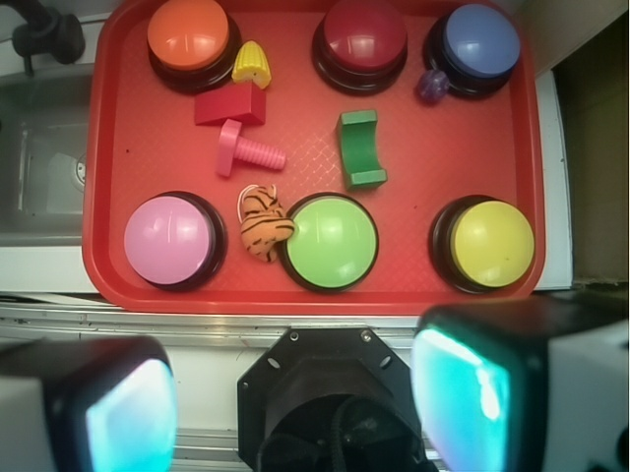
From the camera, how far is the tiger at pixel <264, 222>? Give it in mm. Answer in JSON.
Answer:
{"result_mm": 251}
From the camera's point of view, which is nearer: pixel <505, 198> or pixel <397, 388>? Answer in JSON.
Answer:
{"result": "pixel <397, 388>"}
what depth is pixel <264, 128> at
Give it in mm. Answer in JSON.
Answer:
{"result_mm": 295}
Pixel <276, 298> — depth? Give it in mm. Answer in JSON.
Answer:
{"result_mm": 275}
